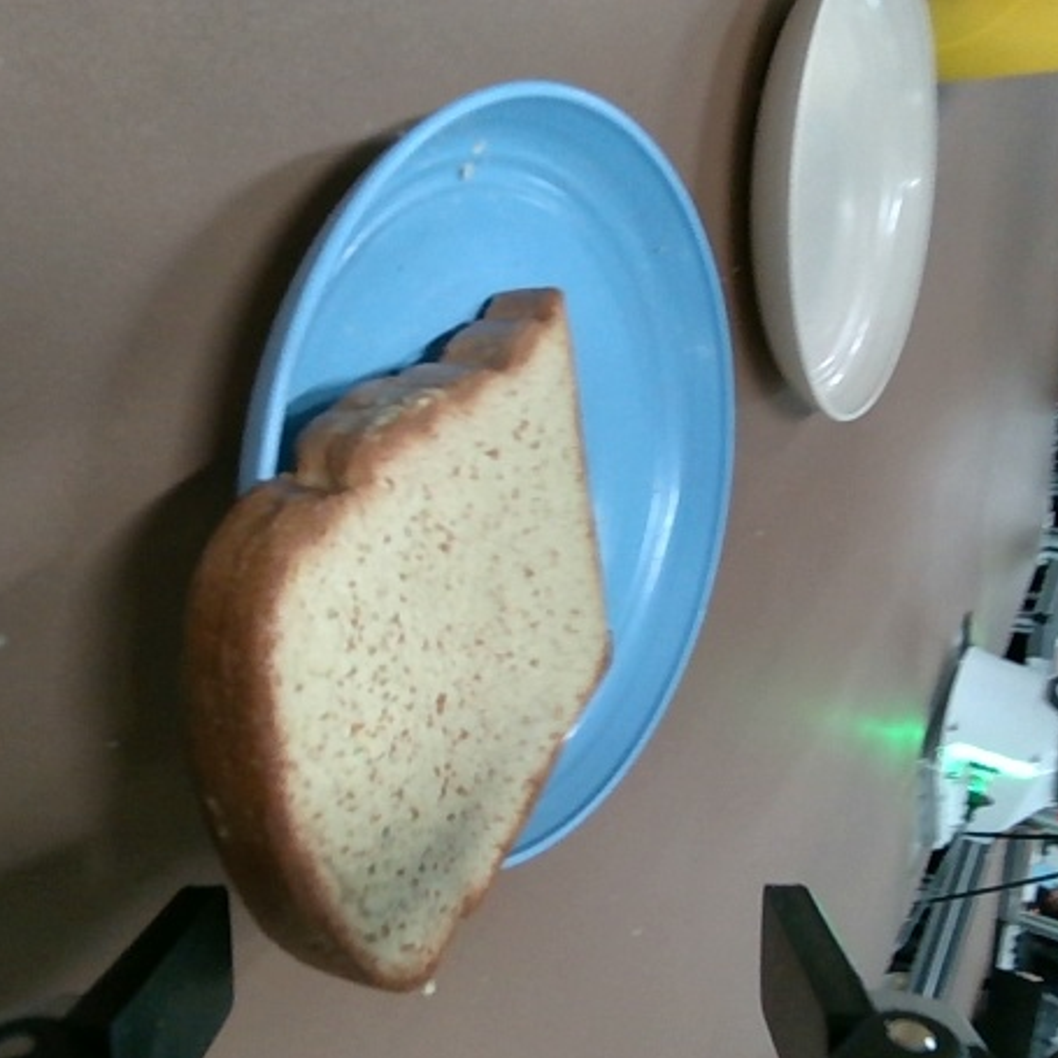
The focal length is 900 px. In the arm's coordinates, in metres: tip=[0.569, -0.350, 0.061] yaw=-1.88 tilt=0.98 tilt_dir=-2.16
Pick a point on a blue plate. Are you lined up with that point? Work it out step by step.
Blue plate: pixel (526, 187)
Spot straight below the gripper: (395, 854)
Error right in the picture ≈ 0.103 m
Error up in the picture ≈ 0.129 m
Picture right, in the arm's axes = (cos(yaw), sin(yaw)) = (cos(-1.88), sin(-1.88)) = (-0.304, -0.953)
Picture up, in the arm's axes = (-sin(yaw), cos(yaw)) = (0.953, -0.304)
Move = error right × picture right + error up × picture up = 0.103 × (-0.304, -0.953) + 0.129 × (0.953, -0.304) = (0.092, -0.137) m
Target = tip + move = (0.569, -0.350) + (0.092, -0.137) = (0.661, -0.487) m
Length of the move = √(0.092² + (-0.137)²) = 0.165 m
Lined up (within 0.02 m)? 0.165 ≥ 0.02, so no
